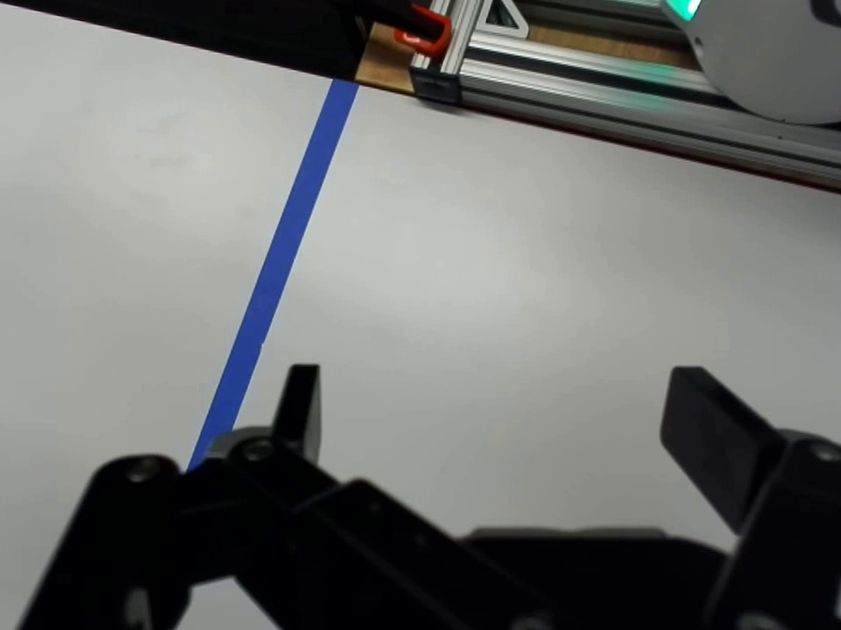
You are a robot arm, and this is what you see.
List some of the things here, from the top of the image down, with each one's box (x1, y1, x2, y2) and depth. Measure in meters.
- red plastic clamp: [394, 5, 452, 59], 0.477 m
- blue tape strip: [188, 80, 357, 469], 0.503 m

